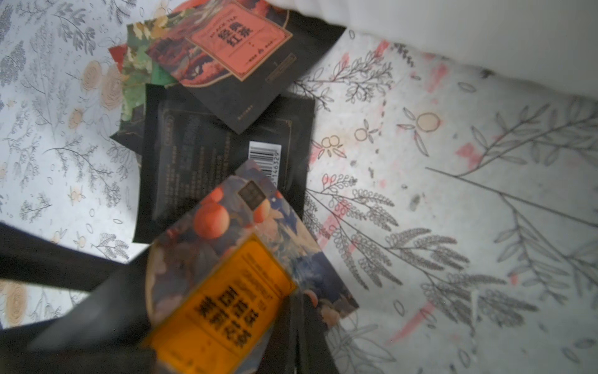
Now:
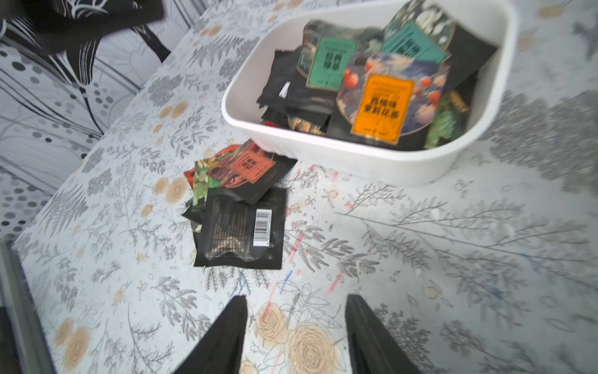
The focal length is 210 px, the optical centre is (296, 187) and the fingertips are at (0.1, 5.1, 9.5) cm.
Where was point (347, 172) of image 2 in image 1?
[476, 67]
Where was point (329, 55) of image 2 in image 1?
out of view
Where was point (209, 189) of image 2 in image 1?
[149, 89]
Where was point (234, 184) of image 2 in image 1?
[201, 80]
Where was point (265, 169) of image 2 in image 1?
[269, 48]
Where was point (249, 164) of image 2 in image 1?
[235, 35]
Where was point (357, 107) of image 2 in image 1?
out of view
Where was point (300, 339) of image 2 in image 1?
out of view
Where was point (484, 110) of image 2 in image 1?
out of view
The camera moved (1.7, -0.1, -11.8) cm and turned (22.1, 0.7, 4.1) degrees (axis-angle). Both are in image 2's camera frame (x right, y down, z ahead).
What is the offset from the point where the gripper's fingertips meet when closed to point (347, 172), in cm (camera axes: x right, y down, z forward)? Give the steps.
Same point in image 1: (476, 67)
Lens distortion: small
With the camera's turn undone = (476, 67) rotated by (-22.1, -0.7, -4.1) degrees = (443, 149)
Parallax in x = 443 - 347 = 96 px
Pixels from centre = 443 - 296 = 147 px
Depth = (focal length · move right - pixels from centre · move ahead) / parallax = (210 · 1.7 - 147 · (-11.8)) / 96 = (357 - (-1734.6)) / 96 = 2091.6 / 96 = 21.8 cm
Right of the camera ≈ 5.3 cm
Down from the camera ≈ -1.4 cm
Offset = (right, down, depth) - fingertips = (5.3, -1.4, 21.8) - (0.1, 5.1, 9.5) = (5.2, -6.5, 12.3) cm
Would closing now pinch that exact spot? no
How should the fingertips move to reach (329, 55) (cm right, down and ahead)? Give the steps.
Same point in image 1: out of view, so can't triangulate
Depth by eye ≈ 20.2 cm
Right of the camera ≈ 3.3 cm
Down from the camera ≈ -11.9 cm
Offset = (right, down, depth) - fingertips = (3.3, -11.9, 20.2) - (0.1, 5.1, 9.5) = (3.2, -17.0, 10.7) cm
Would closing now pinch that exact spot? no
